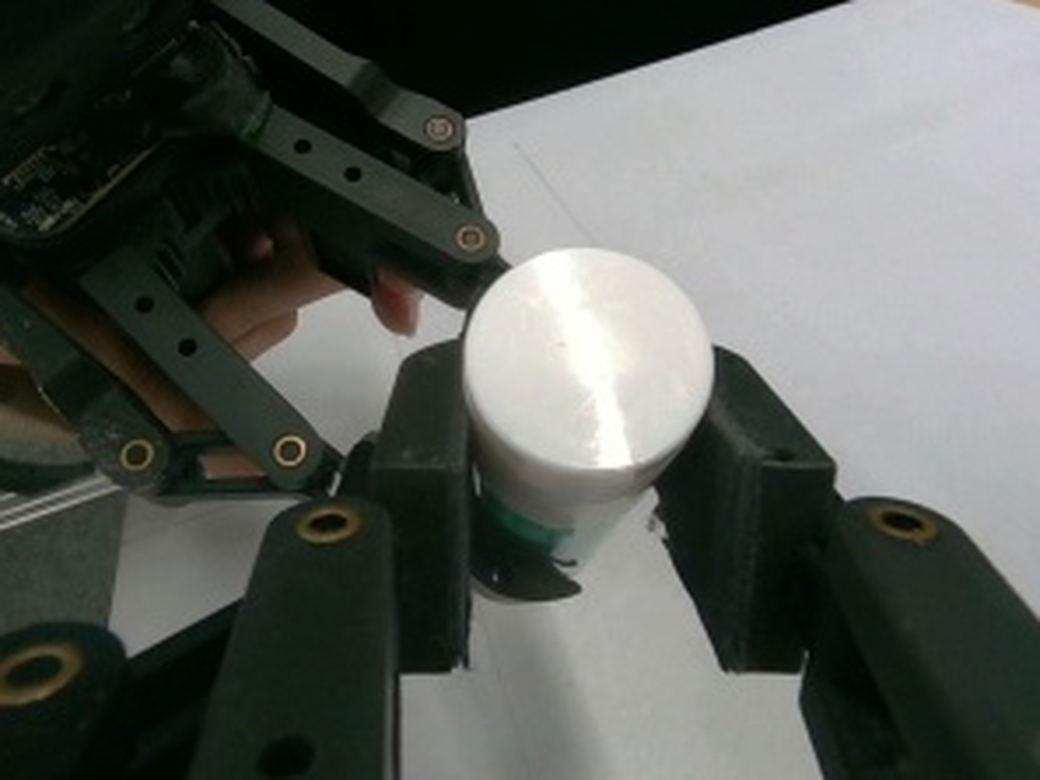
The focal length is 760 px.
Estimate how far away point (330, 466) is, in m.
0.119
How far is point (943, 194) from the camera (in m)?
0.306
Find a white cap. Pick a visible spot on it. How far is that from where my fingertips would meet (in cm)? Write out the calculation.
Where the fingertips would meet: pixel (559, 403), depth ≈ 11.2 cm
White cap: pixel (586, 337), depth ≈ 8.9 cm
Forward = object depth − fingertip depth = 8.9 − 11.2 = -2.3 cm
Right of the fingertips ≈ 0.1 cm
Down from the fingertips ≈ -0.9 cm
Straight-line distance = √(forward² + right² + down²) = √((-2.3)² + 0.1² + (-0.9)²) = 2.5 cm
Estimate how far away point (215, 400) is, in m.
0.118
